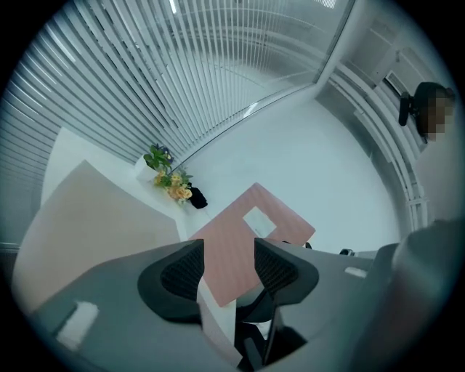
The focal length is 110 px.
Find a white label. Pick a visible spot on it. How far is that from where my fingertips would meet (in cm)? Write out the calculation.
Where the fingertips would meet: pixel (240, 234), depth ≈ 11.0 cm
White label: pixel (256, 219), depth ≈ 30.5 cm
Forward = object depth - fingertip depth = 30.5 - 11.0 = 19.5 cm
Right of the fingertips ≈ 5.8 cm
Down from the fingertips ≈ 4.8 cm
Total distance = √(forward² + right² + down²) = √(19.5² + 5.8² + 4.8²) = 20.9 cm
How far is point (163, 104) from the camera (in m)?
0.284
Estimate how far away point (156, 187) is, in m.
0.400
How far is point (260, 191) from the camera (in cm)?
35.4
